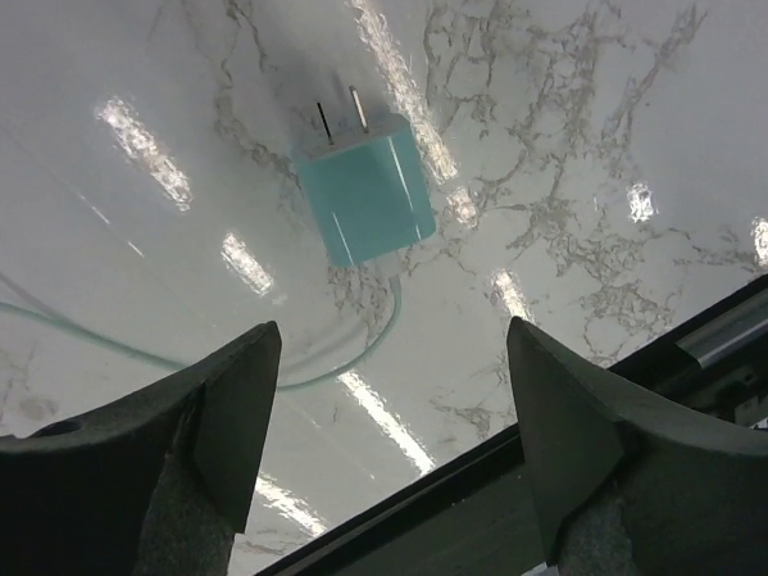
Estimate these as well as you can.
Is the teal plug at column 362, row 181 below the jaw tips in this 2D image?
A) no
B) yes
A) no
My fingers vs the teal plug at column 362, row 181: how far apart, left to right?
1.0 cm to the left.
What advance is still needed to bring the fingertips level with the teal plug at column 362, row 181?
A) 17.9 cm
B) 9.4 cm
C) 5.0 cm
C) 5.0 cm
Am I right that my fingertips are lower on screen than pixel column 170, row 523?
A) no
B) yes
A) no
